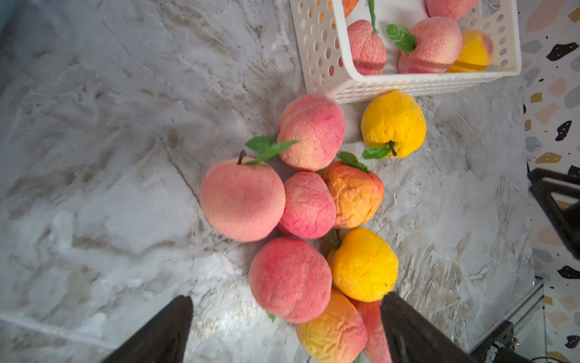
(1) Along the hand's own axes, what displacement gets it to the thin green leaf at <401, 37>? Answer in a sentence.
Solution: In the tool frame, the offset from the fingertips to the thin green leaf at <401, 37> is 0.155 m to the right, 0.135 m up and 0.269 m forward.
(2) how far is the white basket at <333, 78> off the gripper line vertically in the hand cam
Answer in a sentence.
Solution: Relative to where the jaws point in the wrist view, the white basket is 0.088 m up.
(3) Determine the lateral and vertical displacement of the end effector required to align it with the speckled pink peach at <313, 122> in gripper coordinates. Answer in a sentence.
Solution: To line the gripper up with the speckled pink peach at <313, 122> in its own frame, it should move 0.022 m to the right and 0.057 m up.
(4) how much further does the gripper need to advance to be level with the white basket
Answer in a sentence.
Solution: Moving straight along its axis, the tool tip reaches the level of the white basket after 0.150 m.
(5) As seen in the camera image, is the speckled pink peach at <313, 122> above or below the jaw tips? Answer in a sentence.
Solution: In the camera image, the speckled pink peach at <313, 122> is above the jaw tips.
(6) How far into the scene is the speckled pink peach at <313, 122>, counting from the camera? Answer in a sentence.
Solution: Along the camera's viewing axis, the speckled pink peach at <313, 122> is 0.169 m out.
